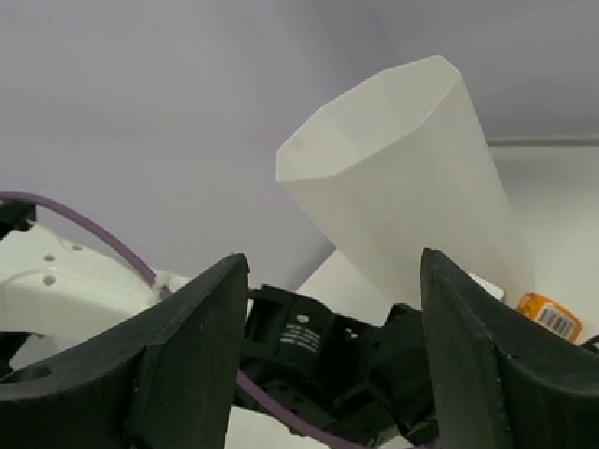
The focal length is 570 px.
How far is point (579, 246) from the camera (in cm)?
68.5
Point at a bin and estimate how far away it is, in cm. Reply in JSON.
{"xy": [394, 173], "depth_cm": 50.5}
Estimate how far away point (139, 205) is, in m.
0.821
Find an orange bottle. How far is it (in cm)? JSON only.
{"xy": [550, 314], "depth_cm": 54.1}
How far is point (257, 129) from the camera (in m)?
0.914
